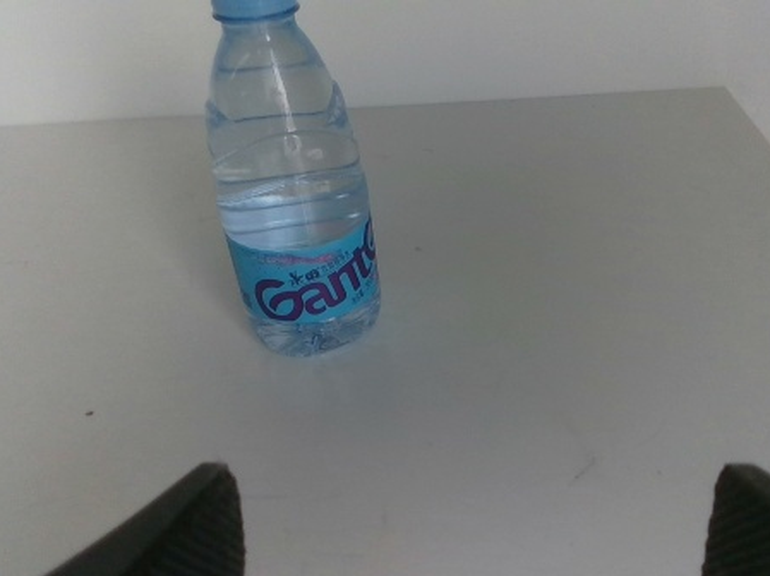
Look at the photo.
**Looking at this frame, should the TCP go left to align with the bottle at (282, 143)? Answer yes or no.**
yes

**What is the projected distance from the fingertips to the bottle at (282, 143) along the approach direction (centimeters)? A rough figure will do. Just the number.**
22

